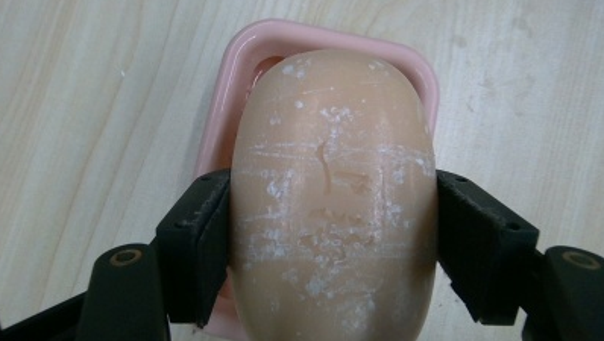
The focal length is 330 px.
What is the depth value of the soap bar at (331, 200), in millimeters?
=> 75 mm
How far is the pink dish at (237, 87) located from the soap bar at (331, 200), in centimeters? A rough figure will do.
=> 8 cm
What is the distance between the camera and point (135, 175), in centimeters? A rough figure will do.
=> 16 cm
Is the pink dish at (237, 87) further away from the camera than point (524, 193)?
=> no
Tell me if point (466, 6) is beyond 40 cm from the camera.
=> no
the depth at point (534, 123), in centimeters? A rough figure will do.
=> 16 cm
